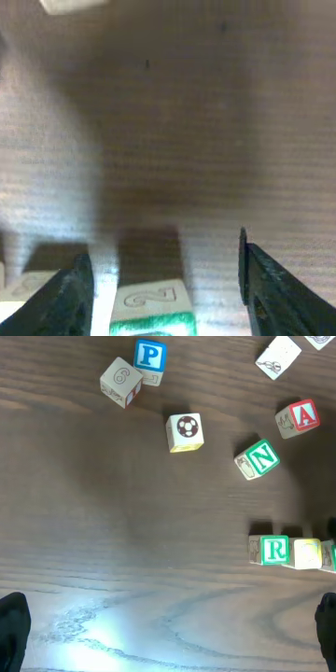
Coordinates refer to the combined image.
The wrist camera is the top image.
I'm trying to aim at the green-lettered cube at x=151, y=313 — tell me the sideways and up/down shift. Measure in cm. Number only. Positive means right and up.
[-0.3, -2.3]
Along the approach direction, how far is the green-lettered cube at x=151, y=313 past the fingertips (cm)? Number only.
0.6
